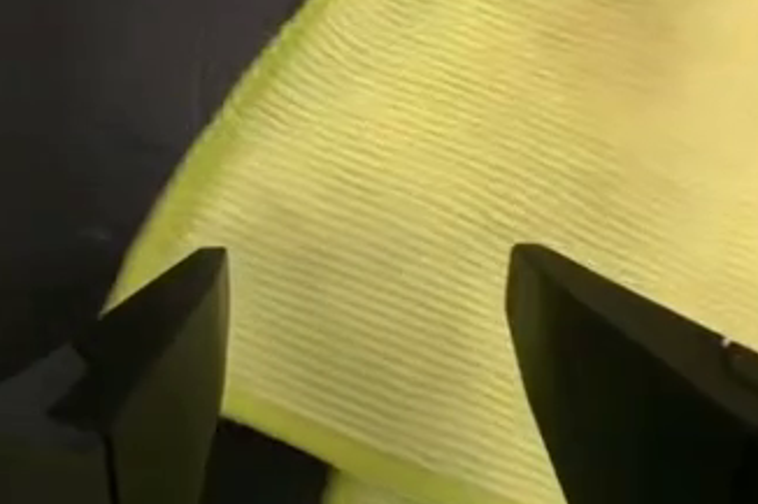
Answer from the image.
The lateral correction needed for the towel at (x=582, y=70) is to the right.
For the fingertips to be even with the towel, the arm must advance 4.6 centimetres.
